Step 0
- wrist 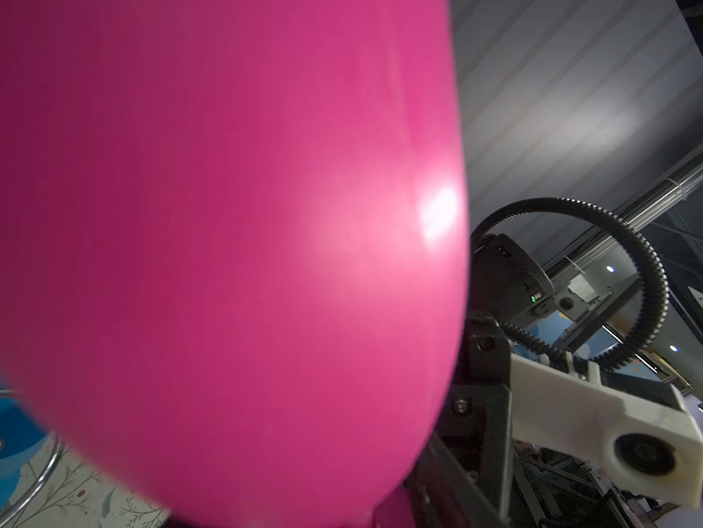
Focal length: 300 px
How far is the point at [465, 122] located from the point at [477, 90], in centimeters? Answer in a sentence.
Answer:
In the real scene, the point at [465, 122] and the point at [477, 90] are separated by 4.5 centimetres, point to point.
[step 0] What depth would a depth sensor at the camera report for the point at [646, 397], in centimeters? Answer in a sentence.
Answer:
The estimated depth of the point at [646, 397] from the camera is 15.0 centimetres.
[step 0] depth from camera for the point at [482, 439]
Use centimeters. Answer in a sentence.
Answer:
The point at [482, 439] has a depth from the camera of 14.7 centimetres.
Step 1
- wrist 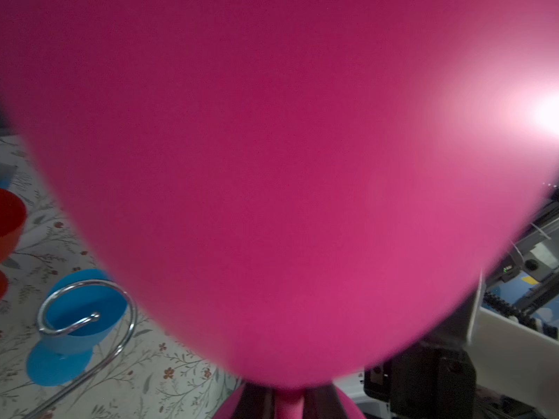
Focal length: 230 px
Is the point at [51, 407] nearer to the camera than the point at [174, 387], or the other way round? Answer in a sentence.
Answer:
Of the point at [174, 387] and the point at [51, 407], nearest the camera position is the point at [51, 407].
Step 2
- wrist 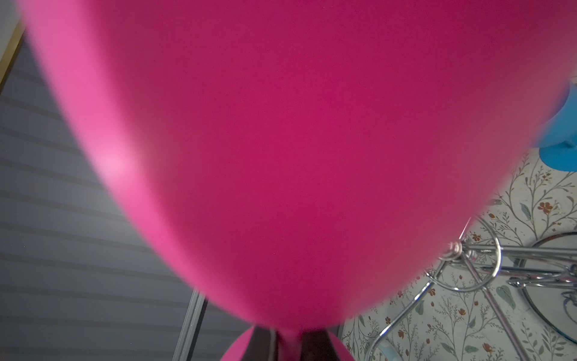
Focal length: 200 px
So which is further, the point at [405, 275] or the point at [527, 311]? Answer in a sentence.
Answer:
In this photo, of the point at [405, 275] and the point at [527, 311], the more distant one is the point at [527, 311].
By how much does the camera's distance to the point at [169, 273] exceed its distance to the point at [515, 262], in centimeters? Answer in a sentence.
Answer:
The depth offset of the point at [169, 273] relative to the point at [515, 262] is 16.8 centimetres.
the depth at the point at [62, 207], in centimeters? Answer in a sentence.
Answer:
Looking through the camera, the point at [62, 207] is about 43.7 centimetres away.
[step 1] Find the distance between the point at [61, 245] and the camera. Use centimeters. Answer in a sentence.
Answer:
The point at [61, 245] lies at roughly 46.9 centimetres from the camera.
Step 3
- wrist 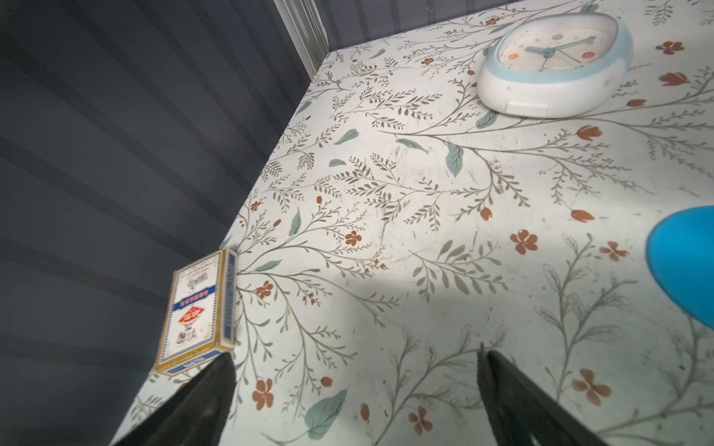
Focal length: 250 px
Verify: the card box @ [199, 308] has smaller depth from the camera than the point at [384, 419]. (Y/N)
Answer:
N
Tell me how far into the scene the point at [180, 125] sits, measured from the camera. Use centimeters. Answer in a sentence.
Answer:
The range from the camera to the point at [180, 125] is 28.5 centimetres.
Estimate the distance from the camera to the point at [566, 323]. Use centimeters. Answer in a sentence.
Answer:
The range from the camera to the point at [566, 323] is 14.1 centimetres.
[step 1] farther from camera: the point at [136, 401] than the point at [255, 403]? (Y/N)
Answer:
Y
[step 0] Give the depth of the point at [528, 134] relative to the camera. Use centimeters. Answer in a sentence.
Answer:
The point at [528, 134] has a depth from the camera of 52.6 centimetres.
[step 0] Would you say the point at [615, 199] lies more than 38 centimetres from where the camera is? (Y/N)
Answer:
Y
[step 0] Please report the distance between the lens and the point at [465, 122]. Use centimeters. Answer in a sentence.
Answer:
The point at [465, 122] lies at roughly 51.5 centimetres from the camera.
